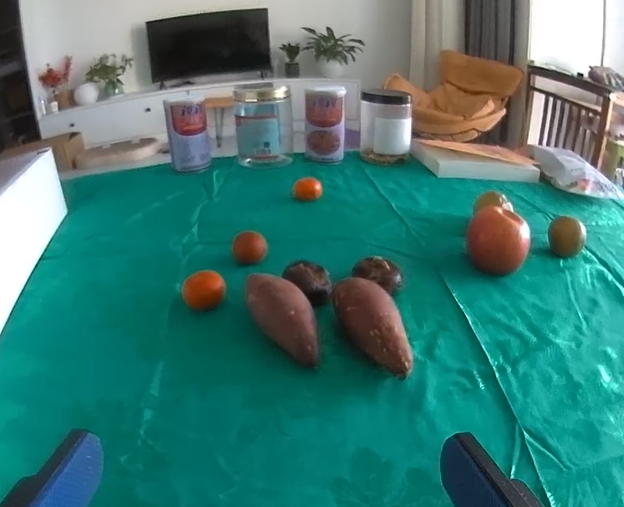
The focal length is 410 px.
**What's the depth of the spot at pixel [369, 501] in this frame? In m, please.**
approximately 0.180 m

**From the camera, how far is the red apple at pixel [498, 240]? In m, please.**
approximately 0.348 m

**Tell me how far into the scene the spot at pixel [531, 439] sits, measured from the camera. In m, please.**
approximately 0.210 m

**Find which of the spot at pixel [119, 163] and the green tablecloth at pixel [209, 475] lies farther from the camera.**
the spot at pixel [119, 163]

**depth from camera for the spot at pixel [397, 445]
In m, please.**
approximately 0.211 m

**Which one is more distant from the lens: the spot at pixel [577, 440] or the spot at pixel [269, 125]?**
the spot at pixel [269, 125]

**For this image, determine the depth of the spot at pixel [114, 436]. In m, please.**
approximately 0.206 m

